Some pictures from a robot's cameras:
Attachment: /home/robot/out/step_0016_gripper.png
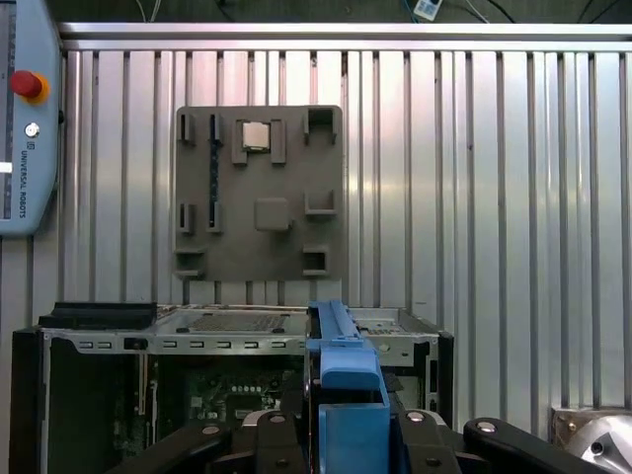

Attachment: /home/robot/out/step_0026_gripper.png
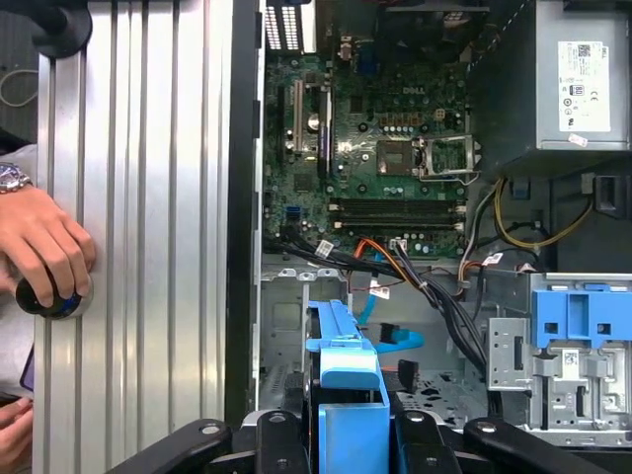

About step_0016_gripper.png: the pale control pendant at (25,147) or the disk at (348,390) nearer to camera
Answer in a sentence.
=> The disk is in front.
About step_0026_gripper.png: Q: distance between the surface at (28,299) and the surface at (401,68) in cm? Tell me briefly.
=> Looks like 51.2 cm.
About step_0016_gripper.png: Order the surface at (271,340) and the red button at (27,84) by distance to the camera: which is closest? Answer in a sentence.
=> Pretty sure it's the surface at (271,340).
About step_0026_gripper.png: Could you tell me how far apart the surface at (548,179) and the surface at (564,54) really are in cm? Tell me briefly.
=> Around 17.0 cm, point to point.
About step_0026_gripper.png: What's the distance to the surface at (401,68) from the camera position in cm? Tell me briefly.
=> Looks like 47.4 cm.
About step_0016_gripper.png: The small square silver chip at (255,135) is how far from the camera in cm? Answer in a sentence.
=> The small square silver chip at (255,135) sits about 47.9 cm away.
